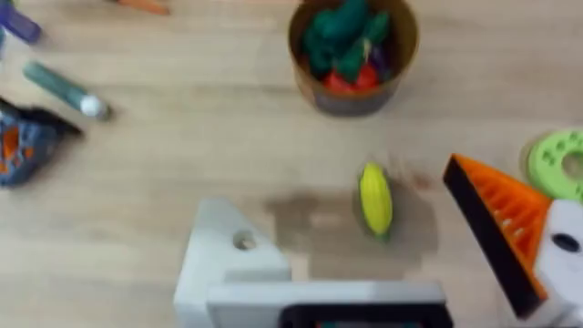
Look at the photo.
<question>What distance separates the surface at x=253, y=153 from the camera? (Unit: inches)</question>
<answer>Maybe 18.1in.</answer>
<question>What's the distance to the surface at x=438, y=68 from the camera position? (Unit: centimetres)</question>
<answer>The depth is 47.9cm.</answer>
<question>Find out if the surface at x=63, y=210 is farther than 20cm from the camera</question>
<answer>Yes</answer>
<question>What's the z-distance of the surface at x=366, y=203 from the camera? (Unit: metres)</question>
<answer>Maybe 0.387m.</answer>
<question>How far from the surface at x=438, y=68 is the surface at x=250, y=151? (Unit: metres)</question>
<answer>~0.295m</answer>
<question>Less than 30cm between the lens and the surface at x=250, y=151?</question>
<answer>No</answer>
